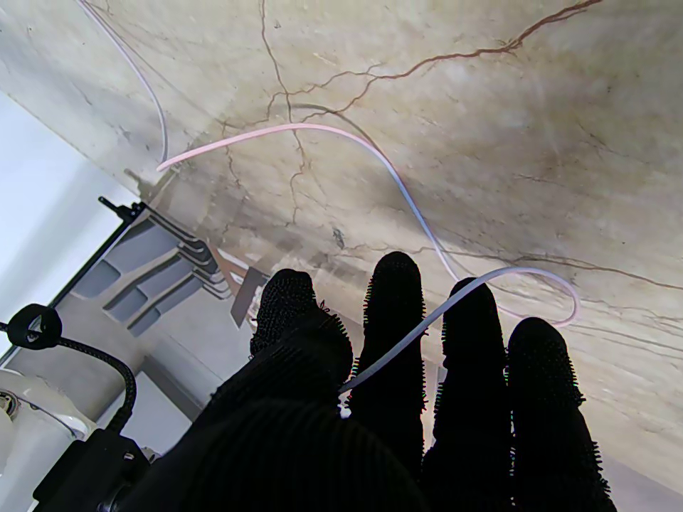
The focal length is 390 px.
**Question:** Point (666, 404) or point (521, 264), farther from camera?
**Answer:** point (666, 404)

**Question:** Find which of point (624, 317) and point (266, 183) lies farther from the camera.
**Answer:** point (266, 183)

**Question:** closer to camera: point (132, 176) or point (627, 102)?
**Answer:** point (627, 102)

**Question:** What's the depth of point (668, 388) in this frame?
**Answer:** 20.1 centimeters

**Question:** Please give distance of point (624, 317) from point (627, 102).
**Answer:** 12.0 centimeters

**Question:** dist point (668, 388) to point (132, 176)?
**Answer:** 76.7 centimeters

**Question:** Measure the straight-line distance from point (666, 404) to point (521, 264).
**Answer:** 14.8 centimeters

